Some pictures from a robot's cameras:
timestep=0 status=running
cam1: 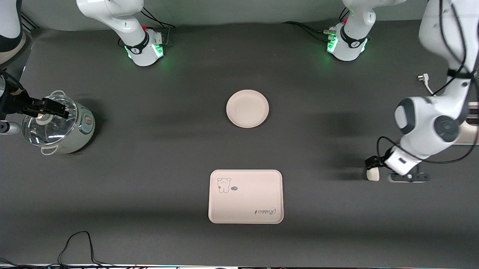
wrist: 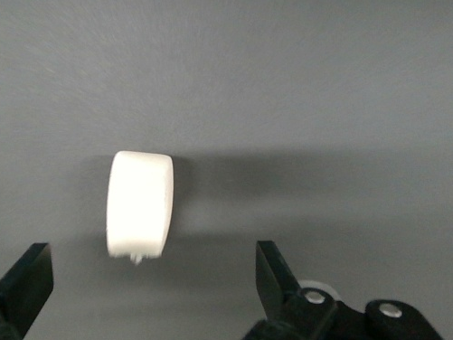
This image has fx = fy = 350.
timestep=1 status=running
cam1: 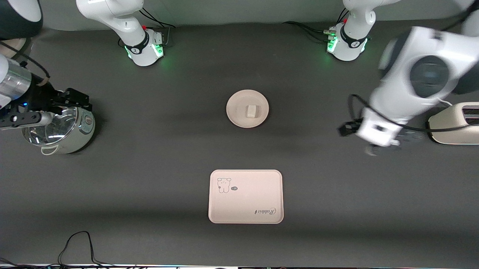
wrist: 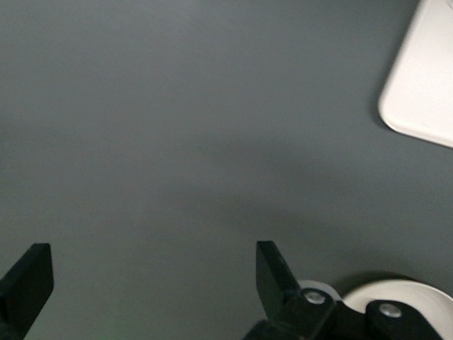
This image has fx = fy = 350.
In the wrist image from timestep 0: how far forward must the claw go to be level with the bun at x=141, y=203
0.030m
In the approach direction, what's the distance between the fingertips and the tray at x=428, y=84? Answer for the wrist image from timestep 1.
0.284m
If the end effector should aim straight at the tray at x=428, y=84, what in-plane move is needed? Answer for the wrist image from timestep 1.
right by 0.326m, up by 0.098m
